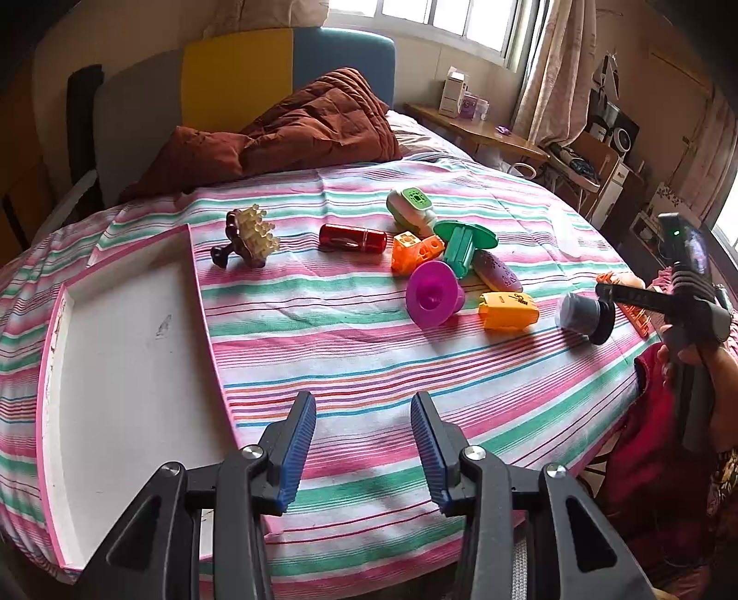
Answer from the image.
Looking through the camera, the point at <156, 165> is about 30.2 cm away.
When the point at <448, 190> and the point at <401, 89> are compared by camera distance, the farther is the point at <401, 89>.
In this image, the depth of the point at <542, 439> is roughly 18.3 cm.
Between the point at <448, 190> and the point at <172, 393>, the distance is 48.8 cm.
The point at <486, 444> has a depth from the camera of 17.8 cm.
